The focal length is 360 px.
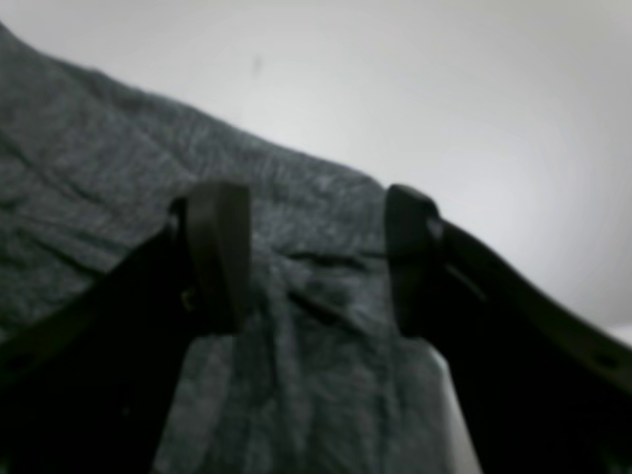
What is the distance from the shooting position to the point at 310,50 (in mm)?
177

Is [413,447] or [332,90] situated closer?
[413,447]

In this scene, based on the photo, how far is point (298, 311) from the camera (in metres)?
0.13

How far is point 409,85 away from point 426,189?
5.5cm

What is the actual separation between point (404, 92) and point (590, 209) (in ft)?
0.32

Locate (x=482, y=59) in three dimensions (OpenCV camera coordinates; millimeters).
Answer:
(83, -88, 178)

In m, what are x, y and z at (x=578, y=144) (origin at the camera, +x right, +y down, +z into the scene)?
(0.121, -0.043, 0.165)

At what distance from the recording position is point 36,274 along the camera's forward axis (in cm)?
13.0

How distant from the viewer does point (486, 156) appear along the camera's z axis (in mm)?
161

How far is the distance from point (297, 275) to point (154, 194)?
64 mm

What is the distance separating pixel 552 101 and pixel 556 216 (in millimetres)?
60

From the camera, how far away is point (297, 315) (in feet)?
0.42

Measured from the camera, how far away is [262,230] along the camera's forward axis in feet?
0.45

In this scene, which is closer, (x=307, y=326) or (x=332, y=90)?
(x=307, y=326)

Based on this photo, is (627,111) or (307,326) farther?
(627,111)

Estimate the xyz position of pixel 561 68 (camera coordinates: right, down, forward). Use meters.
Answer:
(0.123, -0.084, 0.178)

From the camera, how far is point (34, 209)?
139 millimetres

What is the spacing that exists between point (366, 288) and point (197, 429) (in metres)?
0.07

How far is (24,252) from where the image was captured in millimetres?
132

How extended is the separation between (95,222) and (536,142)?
0.19 meters

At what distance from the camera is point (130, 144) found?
0.485 feet
